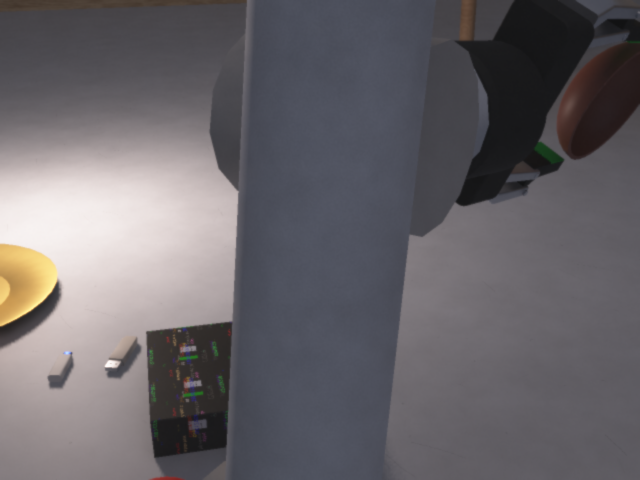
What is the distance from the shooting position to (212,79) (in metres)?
1.782

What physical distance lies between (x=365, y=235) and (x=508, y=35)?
0.221 m

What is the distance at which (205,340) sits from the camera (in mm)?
712

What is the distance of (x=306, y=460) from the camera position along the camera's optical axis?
30.3 cm

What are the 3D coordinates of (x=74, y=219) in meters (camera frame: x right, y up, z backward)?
(-0.322, 0.027, -1.059)

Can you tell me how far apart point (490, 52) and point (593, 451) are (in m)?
0.354

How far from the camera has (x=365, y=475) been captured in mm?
316

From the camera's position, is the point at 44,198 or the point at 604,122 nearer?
the point at 604,122

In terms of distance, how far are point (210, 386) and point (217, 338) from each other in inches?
2.91

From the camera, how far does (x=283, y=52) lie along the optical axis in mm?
264

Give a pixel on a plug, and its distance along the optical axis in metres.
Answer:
(60, 367), 0.725 metres

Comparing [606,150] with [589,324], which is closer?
[589,324]

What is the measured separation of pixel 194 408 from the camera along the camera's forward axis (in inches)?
24.46

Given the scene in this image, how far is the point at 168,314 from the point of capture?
0.826 m

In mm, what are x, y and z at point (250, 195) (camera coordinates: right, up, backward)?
(-25, 16, -287)

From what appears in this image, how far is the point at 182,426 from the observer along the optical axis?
61.5cm

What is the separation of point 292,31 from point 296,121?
0.029 m

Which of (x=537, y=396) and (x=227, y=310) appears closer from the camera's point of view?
(x=537, y=396)
